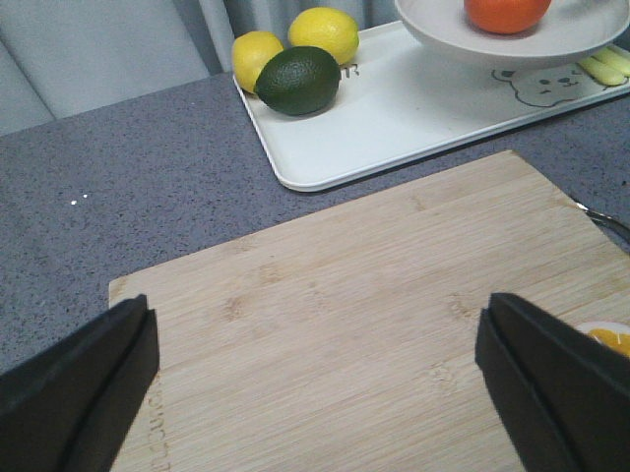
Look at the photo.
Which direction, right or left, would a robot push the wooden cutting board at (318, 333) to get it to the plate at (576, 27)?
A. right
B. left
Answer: A. right
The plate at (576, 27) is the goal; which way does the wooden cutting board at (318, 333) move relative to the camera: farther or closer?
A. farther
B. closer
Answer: A. farther
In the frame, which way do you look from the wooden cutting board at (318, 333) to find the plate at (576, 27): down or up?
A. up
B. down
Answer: A. up
